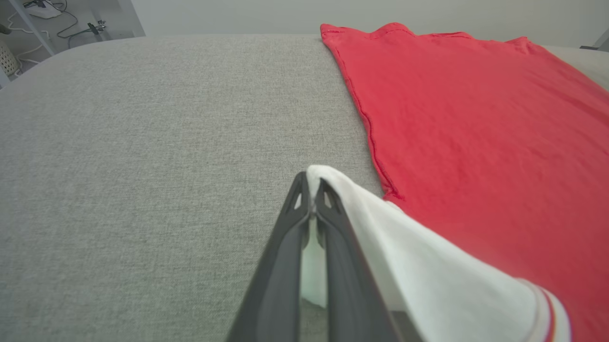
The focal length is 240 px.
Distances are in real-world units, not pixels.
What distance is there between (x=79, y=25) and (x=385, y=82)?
65.18 inches

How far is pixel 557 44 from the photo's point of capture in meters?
0.562

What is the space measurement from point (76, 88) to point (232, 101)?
0.169 metres

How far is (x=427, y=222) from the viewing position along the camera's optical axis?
0.477 feet

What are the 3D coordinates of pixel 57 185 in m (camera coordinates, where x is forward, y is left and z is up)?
(0.152, 0.170, -0.010)

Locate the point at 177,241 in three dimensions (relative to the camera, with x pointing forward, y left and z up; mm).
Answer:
(135, 74, -41)

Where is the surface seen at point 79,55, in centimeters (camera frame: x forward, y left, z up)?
(27.4, 28.6, 14.6)

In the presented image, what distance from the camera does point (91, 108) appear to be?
0.657ft

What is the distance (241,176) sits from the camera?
161mm

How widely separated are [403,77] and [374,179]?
145 mm

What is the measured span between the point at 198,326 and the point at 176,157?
11.1 cm

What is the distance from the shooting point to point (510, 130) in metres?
0.201

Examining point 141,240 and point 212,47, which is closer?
point 141,240

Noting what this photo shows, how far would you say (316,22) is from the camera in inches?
20.33

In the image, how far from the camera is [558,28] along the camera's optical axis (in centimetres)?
53.0

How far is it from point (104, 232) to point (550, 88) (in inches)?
16.98

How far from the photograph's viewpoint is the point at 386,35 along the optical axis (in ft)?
0.997

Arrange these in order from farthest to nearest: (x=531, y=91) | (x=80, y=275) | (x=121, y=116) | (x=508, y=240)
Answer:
(x=531, y=91) > (x=121, y=116) > (x=508, y=240) > (x=80, y=275)

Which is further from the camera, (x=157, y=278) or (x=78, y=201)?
(x=78, y=201)

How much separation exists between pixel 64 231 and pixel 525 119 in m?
0.373

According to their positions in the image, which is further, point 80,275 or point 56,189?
point 56,189

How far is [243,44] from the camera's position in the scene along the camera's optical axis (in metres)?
0.288

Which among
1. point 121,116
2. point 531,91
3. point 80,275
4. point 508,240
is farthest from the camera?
point 531,91
